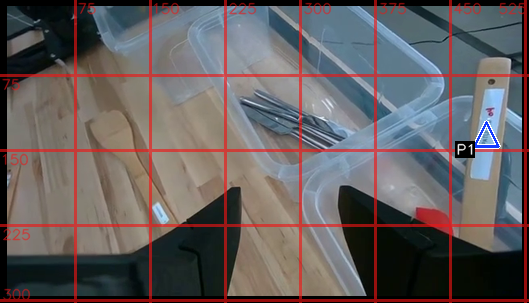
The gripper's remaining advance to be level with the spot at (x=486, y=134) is 10.2 cm.
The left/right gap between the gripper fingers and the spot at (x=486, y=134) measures 16.3 cm to the right.
